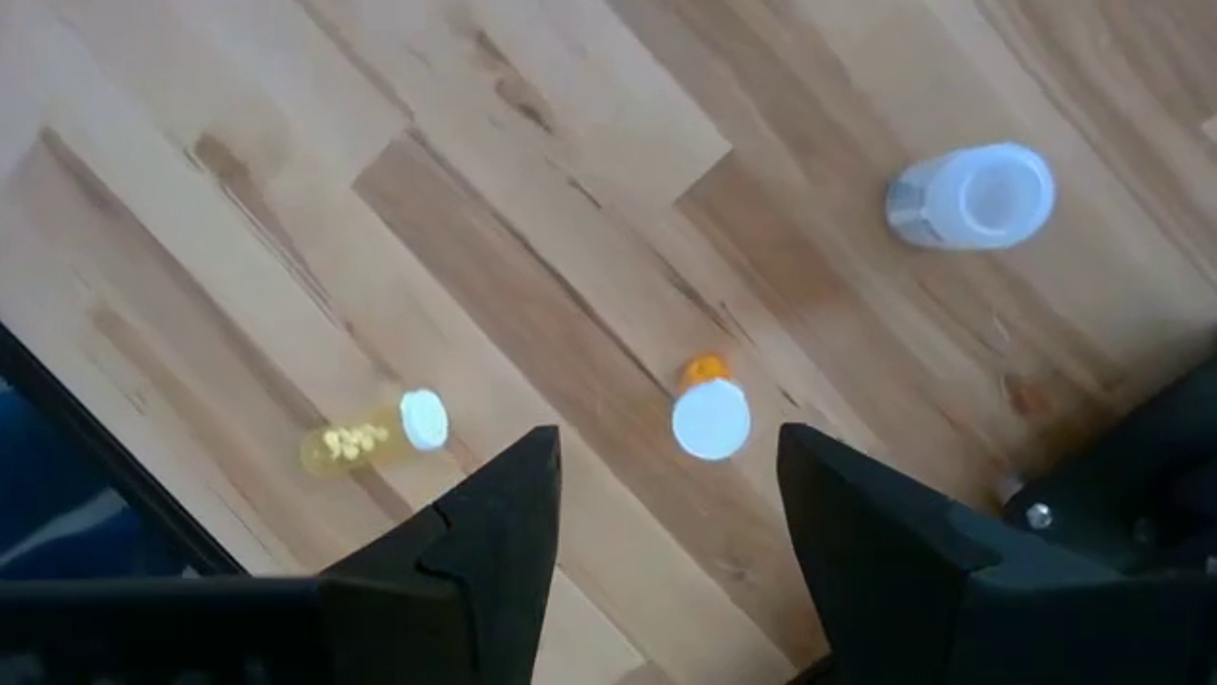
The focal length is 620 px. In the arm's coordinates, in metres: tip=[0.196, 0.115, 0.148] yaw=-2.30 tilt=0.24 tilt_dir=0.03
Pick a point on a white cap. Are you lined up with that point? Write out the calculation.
White cap: at (714, 417)
Spot straight below the gripper: (707, 318)
Error right in the image ≈ 0.005 m
Error up in the image ≈ -0.025 m
Image right, in the arm's axes = (cos(yaw), sin(yaw)) = (cos(-2.30), sin(-2.30)) = (-0.666, -0.746)
Image up, in the arm's axes = (-sin(yaw), cos(yaw)) = (0.746, -0.666)
Move = error right × image right + error up × image up = 0.005 × (-0.666, -0.746) + (-0.025) × (0.746, -0.666) = (-0.022, 0.013) m
Goal = tip + move = (0.196, 0.115) + (-0.022, 0.013) = (0.174, 0.128) m
Length of the move = √((-0.022)² + 0.013²) = 0.026 m
Lined up (within 0.02 m)? 0.026 ≥ 0.02, so no
